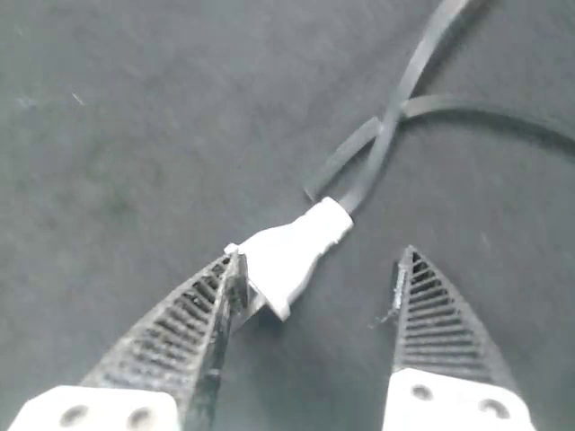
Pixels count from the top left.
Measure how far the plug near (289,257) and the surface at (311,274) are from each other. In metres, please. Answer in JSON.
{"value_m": 0.010}
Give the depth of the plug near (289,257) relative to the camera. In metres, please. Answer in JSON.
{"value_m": 0.126}
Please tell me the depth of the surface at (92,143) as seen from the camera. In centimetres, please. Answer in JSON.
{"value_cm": 14.9}
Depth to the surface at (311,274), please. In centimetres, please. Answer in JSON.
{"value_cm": 12.9}
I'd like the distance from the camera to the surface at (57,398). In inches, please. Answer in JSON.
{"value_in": 2.9}
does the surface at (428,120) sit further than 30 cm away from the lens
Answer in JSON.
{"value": false}
